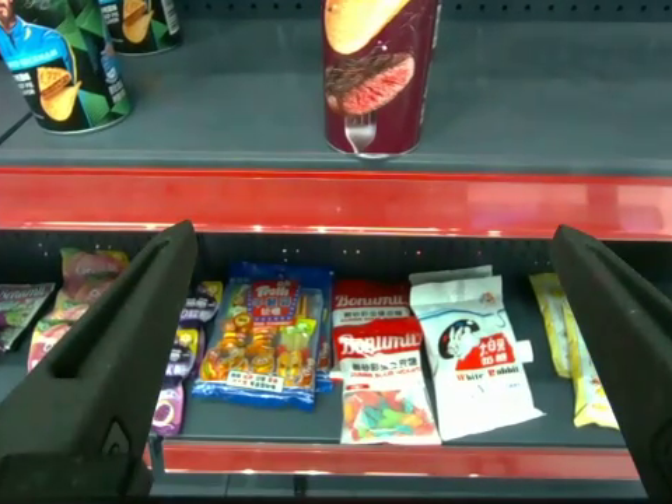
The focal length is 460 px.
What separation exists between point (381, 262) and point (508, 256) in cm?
20.9

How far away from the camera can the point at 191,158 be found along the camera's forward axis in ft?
0.942

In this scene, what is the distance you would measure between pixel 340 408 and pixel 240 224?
387mm

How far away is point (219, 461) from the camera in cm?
57.8

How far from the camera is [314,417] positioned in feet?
1.933

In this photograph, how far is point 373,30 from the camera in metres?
0.236

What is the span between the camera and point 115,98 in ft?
1.063

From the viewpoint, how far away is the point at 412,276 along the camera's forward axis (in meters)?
0.733

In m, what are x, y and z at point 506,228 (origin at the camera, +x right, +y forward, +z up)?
(0.106, 0.283, 0.014)

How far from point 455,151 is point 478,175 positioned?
0.023 metres

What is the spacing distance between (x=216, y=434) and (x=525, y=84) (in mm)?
524

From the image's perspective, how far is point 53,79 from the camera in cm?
29.7

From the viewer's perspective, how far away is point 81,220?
11.72 inches

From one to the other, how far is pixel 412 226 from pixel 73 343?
22.6cm

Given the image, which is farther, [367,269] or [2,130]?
[367,269]

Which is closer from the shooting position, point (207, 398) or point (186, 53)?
point (186, 53)

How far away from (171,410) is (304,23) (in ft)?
1.630

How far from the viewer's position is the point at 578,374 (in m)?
0.614

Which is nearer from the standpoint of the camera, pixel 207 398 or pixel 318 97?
pixel 318 97

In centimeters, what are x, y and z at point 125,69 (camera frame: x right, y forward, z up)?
(-18.4, 40.1, 15.9)

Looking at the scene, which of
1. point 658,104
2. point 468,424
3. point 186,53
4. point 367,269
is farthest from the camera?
point 367,269

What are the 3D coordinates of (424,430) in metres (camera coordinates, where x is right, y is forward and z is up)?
(0.114, 0.573, -0.229)

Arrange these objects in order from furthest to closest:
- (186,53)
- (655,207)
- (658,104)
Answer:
(186,53) > (658,104) > (655,207)
